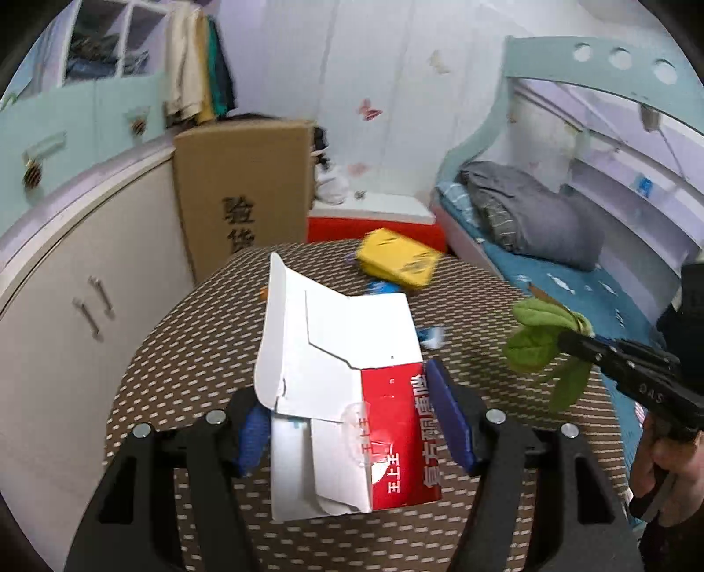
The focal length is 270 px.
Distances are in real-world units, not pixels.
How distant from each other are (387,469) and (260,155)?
0.831m

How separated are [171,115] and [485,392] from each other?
46.08 inches

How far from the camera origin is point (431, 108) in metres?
1.237

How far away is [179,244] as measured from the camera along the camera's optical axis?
0.811 m

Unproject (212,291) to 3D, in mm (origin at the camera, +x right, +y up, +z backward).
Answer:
(-169, 3, -291)

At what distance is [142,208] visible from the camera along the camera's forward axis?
54.6 centimetres

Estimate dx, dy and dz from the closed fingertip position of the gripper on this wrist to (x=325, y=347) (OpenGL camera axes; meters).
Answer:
(-0.011, 0.013, 0.024)

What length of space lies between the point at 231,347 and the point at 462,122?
1.695 metres

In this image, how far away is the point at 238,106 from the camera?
1.046 metres

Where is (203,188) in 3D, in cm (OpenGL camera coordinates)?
(-48.9, 33.8, -72.8)

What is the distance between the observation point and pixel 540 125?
1264 mm

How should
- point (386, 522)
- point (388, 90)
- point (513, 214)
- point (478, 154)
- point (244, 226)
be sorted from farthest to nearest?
point (478, 154), point (388, 90), point (513, 214), point (244, 226), point (386, 522)

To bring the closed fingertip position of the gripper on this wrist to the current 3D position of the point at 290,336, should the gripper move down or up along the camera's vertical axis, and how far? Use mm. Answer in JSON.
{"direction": "up", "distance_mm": 19}

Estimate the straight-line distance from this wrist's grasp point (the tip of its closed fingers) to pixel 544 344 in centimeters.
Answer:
16.2

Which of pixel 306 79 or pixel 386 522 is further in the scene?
pixel 306 79

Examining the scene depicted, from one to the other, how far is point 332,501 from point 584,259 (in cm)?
172.6

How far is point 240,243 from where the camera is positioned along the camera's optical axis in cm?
88.8

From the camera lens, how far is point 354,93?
1158mm

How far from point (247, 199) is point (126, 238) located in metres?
0.411

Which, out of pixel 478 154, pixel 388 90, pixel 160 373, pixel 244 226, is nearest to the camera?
pixel 160 373

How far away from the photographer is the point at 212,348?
0.755 feet

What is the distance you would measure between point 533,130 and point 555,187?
21.41 inches

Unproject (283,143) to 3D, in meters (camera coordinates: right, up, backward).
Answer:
(-0.208, 0.440, -0.685)

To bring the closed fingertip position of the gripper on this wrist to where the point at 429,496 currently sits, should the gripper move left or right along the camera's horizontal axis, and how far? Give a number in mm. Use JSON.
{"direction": "right", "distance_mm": 29}

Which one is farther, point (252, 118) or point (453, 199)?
point (453, 199)

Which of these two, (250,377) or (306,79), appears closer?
(250,377)

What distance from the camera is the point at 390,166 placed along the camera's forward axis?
1.466 m
